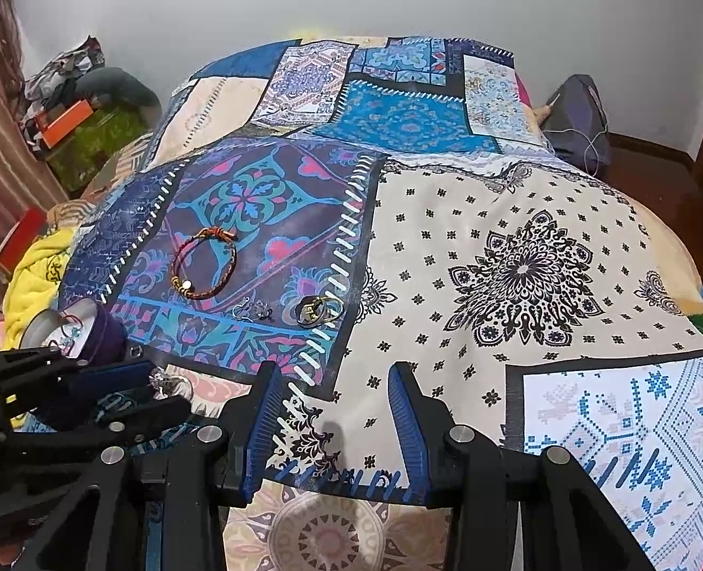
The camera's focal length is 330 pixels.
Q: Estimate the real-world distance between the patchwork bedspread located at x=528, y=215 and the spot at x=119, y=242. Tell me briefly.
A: Around 36.1cm, point to point.
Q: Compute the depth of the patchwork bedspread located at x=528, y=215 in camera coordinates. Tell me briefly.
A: Estimated at 19.7cm.
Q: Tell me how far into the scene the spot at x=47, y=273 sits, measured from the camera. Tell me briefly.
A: That's 40.5cm.
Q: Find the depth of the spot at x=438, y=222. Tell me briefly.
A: It's 22.2cm away.
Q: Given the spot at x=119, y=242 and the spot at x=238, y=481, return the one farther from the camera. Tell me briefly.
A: The spot at x=119, y=242, by depth.
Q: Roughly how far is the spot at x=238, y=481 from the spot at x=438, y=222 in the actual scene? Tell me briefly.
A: Just about 20.2cm.
